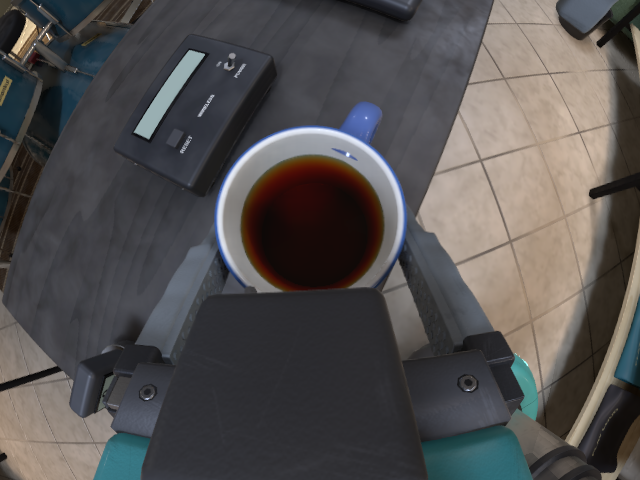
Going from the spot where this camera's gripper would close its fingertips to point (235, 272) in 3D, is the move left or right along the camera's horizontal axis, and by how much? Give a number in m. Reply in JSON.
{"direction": "left", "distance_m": 0.030}

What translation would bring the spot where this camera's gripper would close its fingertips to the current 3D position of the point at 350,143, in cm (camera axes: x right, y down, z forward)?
(1.7, -3.0, -3.8)

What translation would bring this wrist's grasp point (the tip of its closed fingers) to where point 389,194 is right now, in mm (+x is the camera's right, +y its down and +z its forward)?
(34, -9, -34)

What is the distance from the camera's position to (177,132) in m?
0.243

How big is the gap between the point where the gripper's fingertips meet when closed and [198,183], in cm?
13.7

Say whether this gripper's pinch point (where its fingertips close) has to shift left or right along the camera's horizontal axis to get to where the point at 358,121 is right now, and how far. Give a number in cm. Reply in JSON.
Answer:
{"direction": "right", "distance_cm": 2.2}

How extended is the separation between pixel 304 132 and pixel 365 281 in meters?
0.069

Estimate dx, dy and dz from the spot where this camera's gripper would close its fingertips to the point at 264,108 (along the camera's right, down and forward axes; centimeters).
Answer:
(-5.3, -12.3, 13.0)

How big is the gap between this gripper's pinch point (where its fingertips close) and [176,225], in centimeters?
18.3

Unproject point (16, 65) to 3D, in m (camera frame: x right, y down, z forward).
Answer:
(-0.602, -0.346, 0.342)

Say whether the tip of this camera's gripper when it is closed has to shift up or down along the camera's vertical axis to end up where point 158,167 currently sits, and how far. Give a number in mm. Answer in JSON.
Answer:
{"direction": "up", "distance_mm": 53}

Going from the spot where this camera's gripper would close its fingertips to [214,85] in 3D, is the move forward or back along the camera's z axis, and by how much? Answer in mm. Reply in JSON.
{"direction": "forward", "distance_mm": 86}

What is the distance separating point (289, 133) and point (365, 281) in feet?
0.233

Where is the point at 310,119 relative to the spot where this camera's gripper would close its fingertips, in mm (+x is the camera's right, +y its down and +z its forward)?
(-5, -108, 128)

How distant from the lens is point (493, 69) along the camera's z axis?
1045mm

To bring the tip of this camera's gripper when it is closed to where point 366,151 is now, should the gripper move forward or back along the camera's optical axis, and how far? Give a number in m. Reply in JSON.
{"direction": "back", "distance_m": 0.040}

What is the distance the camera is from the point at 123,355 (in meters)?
0.073

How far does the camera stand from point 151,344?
0.264ft

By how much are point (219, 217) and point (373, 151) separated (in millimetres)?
70

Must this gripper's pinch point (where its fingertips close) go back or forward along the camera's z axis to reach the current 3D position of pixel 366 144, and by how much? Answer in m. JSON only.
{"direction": "back", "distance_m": 0.040}
